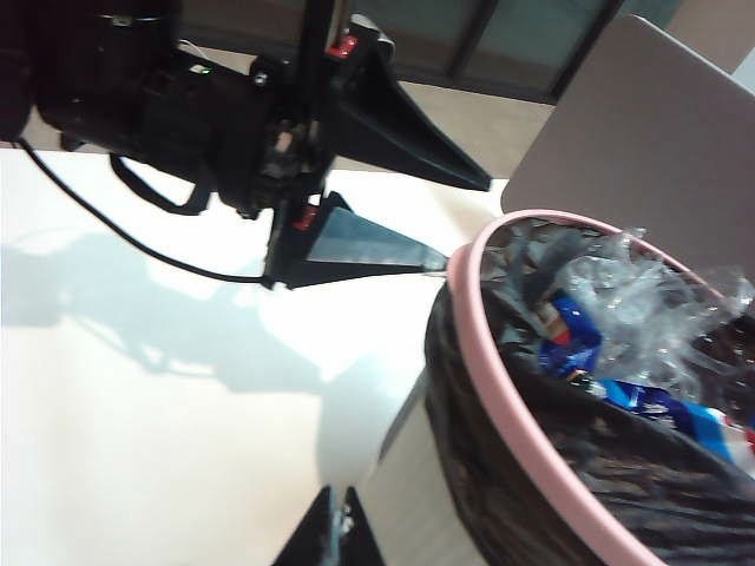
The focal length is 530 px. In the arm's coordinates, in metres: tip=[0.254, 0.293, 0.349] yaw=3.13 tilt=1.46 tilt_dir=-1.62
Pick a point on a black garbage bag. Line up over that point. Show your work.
Black garbage bag: at (680, 498)
Going straight down, the gripper lands: below the picture
Gap right in the picture ≈ 0.148 m
Gap up in the picture ≈ 0.061 m
Picture right, in the arm's axes = (cos(yaw), sin(yaw)) = (cos(3.13), sin(3.13)) = (-1.000, 0.012)
Picture up, in the arm's axes = (-sin(yaw), cos(yaw)) = (-0.012, -1.000)
Move = gap right × picture right + gap up × picture up = 0.148 × (-1.000, 0.012) + 0.061 × (-0.012, -1.000) = (-0.149, -0.059) m
Target = tip + move = (0.254, 0.293) + (-0.149, -0.059) = (0.105, 0.234) m
Length of the move = √((-0.149)² + (-0.059)²) = 0.160 m
Lined up before the move (within 0.02 m)? 0.160 ≥ 0.02, so no
